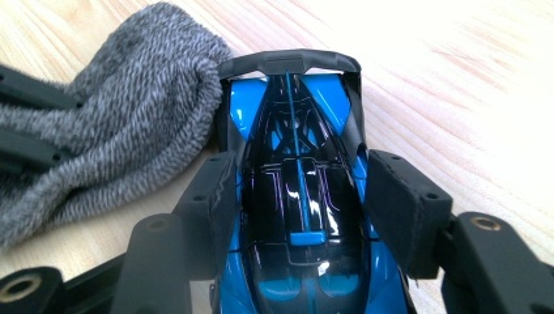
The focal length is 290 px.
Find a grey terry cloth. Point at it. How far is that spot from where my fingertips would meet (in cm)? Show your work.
Where the fingertips would meet: pixel (299, 173), depth ≈ 11.2 cm
Grey terry cloth: pixel (146, 88), depth ≈ 12.3 cm
Ahead = object depth - fingertip depth = 12.3 - 11.2 = 1.1 cm
Right of the fingertips ≈ -6.5 cm
Down from the fingertips ≈ -3.6 cm
Straight-line distance = √(ahead² + right² + down²) = √(1.1² + (-6.5)² + (-3.6)²) = 7.5 cm
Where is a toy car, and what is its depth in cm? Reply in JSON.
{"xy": [310, 264], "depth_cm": 8.0}
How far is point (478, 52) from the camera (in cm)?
17.8
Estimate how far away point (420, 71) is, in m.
0.172
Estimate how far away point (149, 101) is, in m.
0.121
